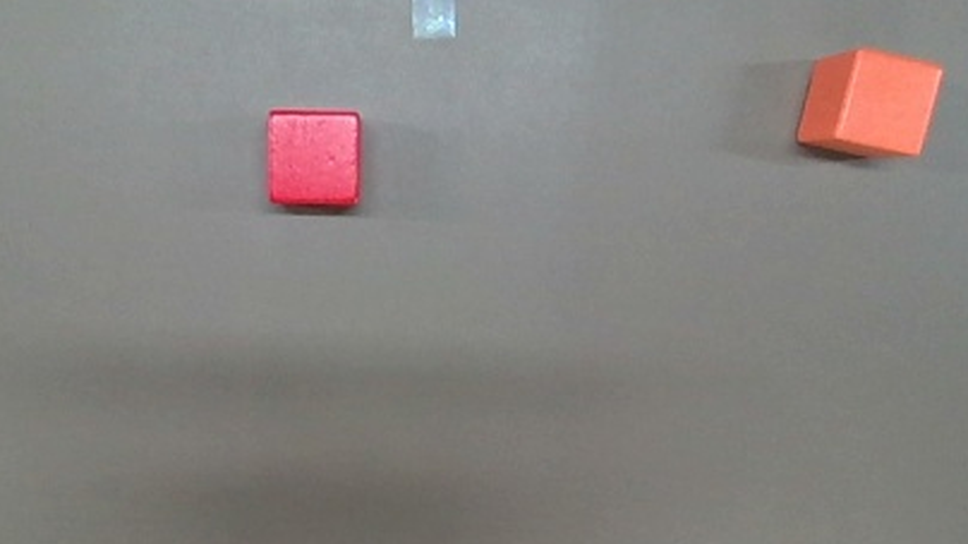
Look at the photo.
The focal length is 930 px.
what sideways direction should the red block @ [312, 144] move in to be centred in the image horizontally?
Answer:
Right
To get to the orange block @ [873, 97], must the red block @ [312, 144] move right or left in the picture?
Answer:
Right
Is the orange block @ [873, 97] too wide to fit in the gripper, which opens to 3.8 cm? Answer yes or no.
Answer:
Yes
